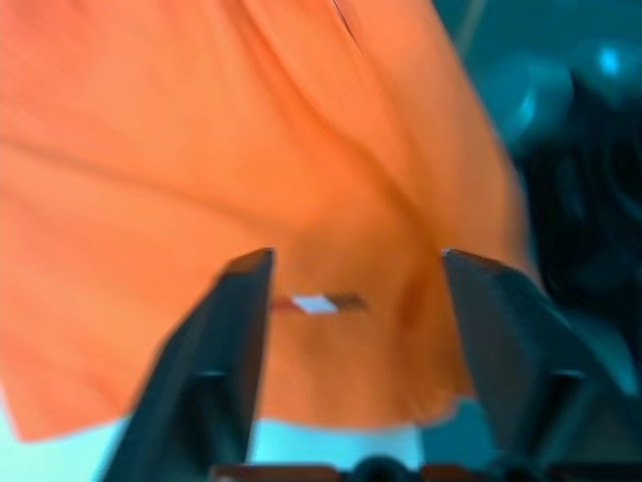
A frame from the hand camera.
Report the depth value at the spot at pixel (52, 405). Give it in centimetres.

Approx. 16.1 cm

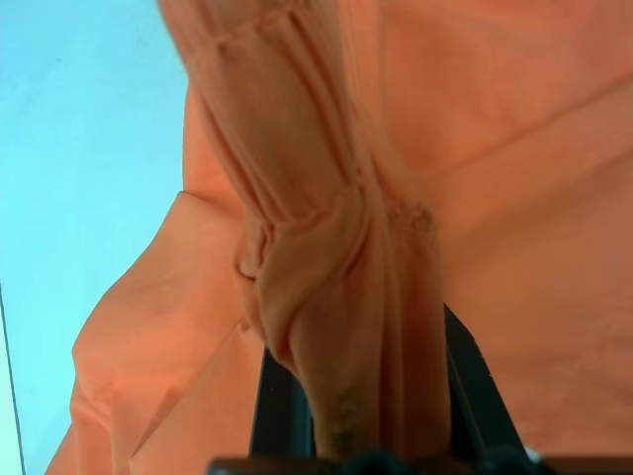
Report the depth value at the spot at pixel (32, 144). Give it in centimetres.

Approx. 26.0 cm

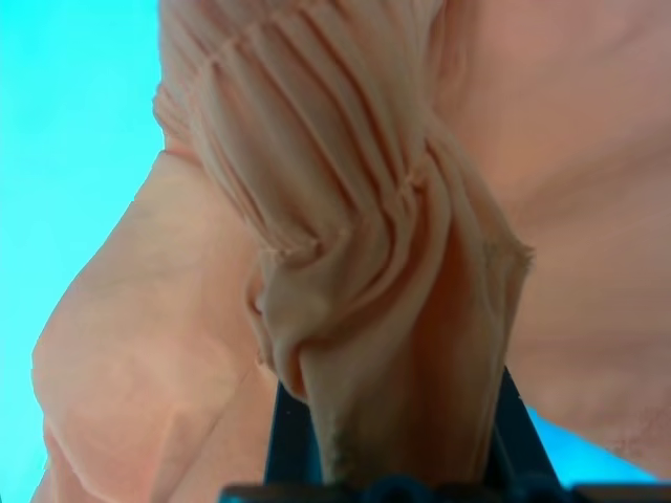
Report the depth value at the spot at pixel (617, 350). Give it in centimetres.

Approx. 12.5 cm

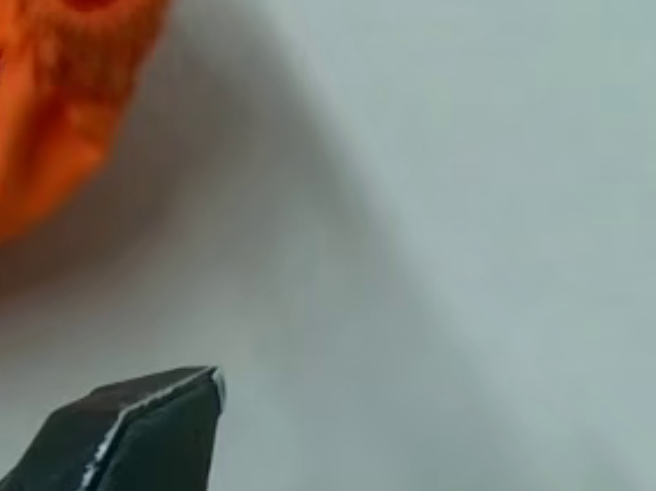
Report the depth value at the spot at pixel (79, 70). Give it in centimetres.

Approx. 19.9 cm

